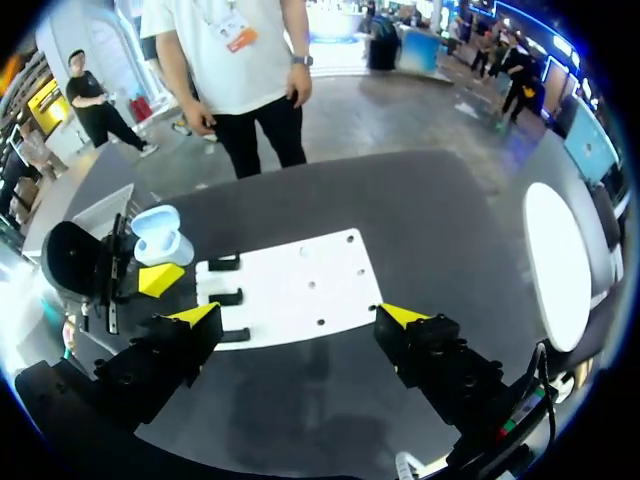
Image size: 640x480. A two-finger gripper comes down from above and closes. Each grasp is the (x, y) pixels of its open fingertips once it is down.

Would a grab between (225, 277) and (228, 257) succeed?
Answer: Yes

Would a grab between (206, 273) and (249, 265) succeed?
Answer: Yes

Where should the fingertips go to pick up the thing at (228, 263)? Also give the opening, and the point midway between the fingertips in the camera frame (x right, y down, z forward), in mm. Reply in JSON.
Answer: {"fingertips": [[225, 255], [228, 277]], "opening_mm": 41, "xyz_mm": [-135, 57, 338]}

